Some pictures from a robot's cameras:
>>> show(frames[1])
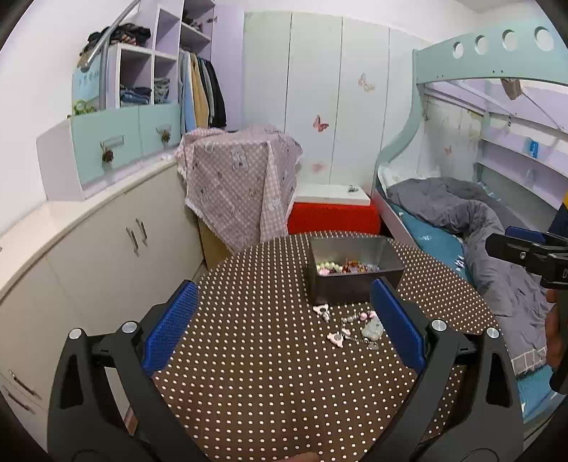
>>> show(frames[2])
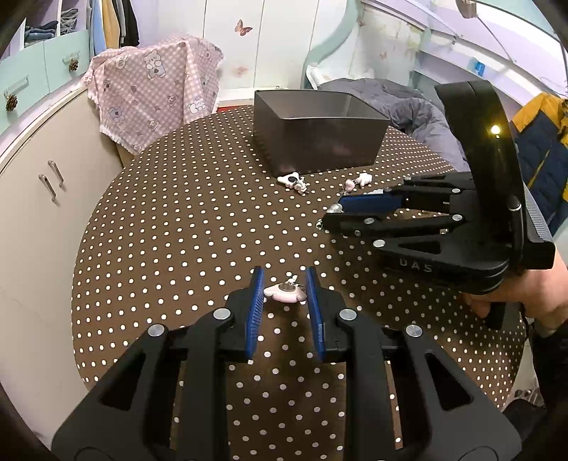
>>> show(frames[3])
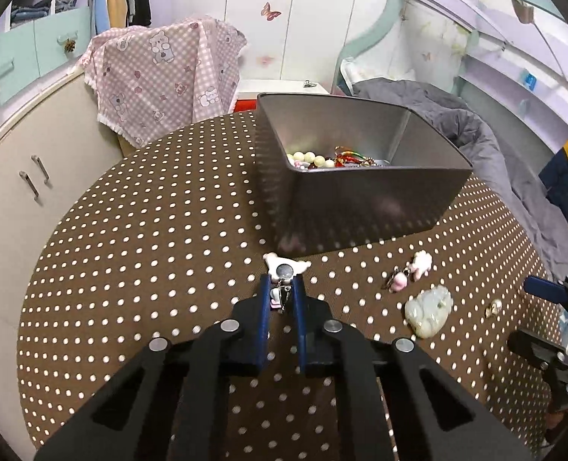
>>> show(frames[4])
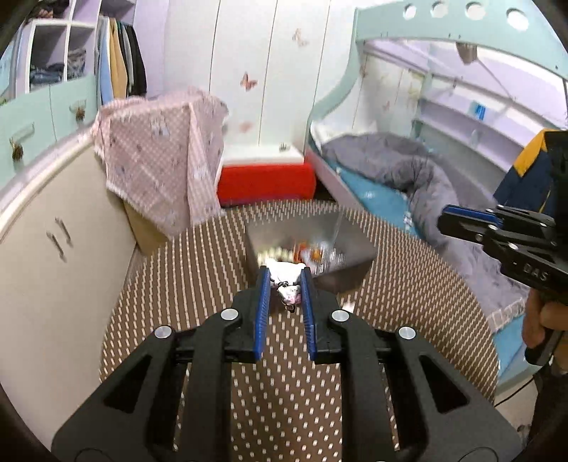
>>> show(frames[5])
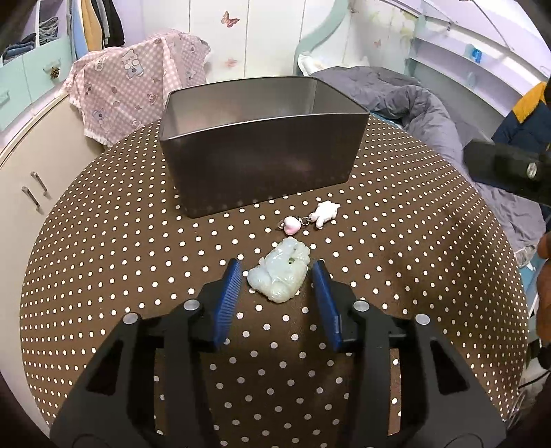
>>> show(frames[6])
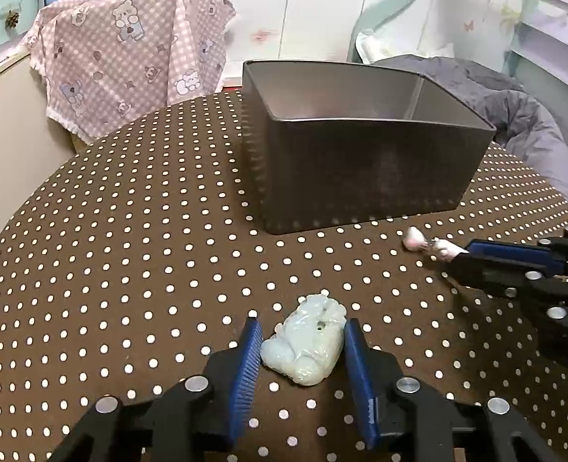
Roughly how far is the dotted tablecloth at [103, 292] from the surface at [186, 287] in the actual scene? roughly 4.4 cm
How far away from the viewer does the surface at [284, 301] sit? roughly 13.7 cm
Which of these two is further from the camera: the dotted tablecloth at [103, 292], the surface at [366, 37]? the surface at [366, 37]
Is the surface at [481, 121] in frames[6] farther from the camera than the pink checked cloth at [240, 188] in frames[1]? no
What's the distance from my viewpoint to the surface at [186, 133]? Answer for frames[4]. roughly 77.7 cm
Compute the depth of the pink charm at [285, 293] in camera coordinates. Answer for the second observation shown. roughly 12.4 cm
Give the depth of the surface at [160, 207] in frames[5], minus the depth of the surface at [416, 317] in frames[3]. 3.4 cm
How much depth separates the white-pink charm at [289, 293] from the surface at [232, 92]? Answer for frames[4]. roughly 122.0 cm
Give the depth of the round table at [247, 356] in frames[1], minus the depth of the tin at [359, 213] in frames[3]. 12.2 cm
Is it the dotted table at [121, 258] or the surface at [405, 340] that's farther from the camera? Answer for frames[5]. the dotted table at [121, 258]
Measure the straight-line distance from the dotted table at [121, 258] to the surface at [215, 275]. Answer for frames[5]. roughly 7.4 cm
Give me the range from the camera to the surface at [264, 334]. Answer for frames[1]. roughly 27.9 cm
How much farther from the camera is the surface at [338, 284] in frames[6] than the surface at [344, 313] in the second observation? 6.9 cm
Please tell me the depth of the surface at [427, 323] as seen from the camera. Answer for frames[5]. roughly 5.6 cm
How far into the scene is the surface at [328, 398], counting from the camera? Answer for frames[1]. roughly 19.6 cm
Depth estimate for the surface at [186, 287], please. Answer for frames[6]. roughly 13.7 cm
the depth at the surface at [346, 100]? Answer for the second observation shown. roughly 27.3 cm
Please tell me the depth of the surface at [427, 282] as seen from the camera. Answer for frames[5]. roughly 12.1 cm
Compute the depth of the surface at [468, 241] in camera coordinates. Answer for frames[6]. roughly 17.4 cm
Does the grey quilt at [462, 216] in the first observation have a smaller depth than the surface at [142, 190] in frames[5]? no
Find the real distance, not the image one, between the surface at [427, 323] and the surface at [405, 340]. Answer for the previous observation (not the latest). roughly 1.1 cm
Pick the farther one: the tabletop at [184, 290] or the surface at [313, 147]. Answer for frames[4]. the surface at [313, 147]
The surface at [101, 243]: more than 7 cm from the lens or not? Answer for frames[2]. yes
